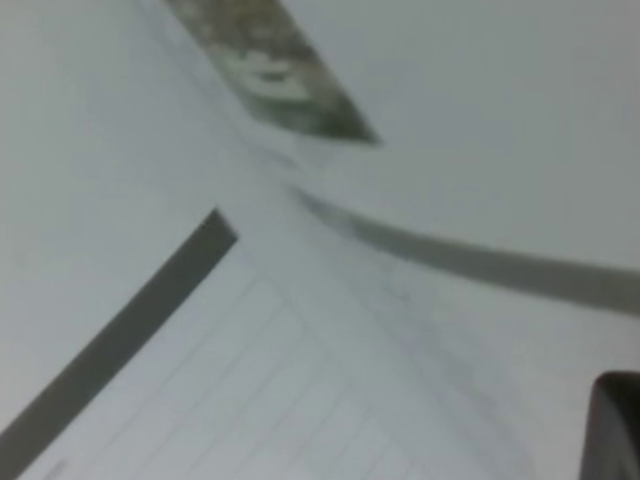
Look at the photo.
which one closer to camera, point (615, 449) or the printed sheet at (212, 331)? point (615, 449)
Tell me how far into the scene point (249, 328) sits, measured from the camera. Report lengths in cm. 20.4
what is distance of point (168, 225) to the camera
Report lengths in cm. 19.2
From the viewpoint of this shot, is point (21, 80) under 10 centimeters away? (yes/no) no
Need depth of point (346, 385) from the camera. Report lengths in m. 0.218
